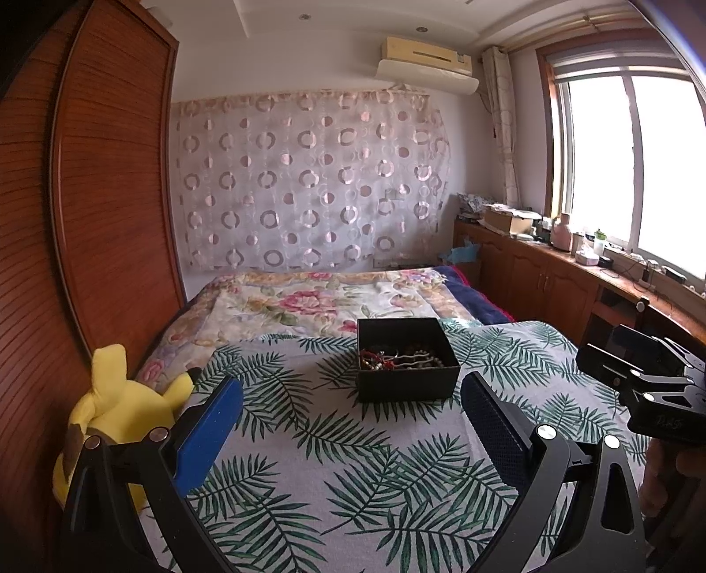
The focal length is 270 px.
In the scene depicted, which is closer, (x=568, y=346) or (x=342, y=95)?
(x=568, y=346)

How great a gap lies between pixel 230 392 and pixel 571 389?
0.461m

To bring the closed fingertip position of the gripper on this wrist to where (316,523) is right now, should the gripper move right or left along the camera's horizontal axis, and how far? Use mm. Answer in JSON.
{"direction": "left", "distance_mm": 33}

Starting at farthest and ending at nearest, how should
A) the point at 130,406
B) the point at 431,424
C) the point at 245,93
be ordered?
the point at 245,93
the point at 130,406
the point at 431,424

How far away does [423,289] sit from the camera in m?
1.398

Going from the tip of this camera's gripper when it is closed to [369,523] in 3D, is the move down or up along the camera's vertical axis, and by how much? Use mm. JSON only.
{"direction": "down", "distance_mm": 170}

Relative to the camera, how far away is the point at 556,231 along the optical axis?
137.6cm

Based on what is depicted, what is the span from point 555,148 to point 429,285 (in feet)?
5.043

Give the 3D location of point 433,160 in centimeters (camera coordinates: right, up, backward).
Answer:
(68.4, 117.6, -201.0)

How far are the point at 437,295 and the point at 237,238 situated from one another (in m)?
1.600

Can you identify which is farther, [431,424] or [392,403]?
[392,403]

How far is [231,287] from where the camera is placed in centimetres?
130.2

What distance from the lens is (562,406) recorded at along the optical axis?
0.285 m

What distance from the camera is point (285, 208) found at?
200.4 cm

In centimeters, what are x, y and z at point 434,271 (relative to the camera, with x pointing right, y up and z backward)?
(49.9, 17.1, -160.2)

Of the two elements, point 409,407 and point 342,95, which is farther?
point 342,95

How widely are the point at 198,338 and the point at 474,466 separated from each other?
91.5cm

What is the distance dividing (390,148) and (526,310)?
5.192 ft

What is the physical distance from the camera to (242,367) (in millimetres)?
394

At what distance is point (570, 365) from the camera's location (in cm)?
36.1

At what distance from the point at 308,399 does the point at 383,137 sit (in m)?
2.128

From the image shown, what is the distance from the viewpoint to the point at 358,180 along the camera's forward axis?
2012 mm

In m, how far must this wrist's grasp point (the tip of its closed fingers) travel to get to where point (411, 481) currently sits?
0.188

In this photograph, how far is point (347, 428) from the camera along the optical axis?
29.6 cm

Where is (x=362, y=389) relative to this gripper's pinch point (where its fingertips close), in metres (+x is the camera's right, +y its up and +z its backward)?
(0.012, -0.076, -0.190)

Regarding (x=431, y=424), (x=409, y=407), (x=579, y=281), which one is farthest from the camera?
(x=579, y=281)

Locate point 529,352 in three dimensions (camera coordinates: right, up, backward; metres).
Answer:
(0.320, -0.095, -0.411)
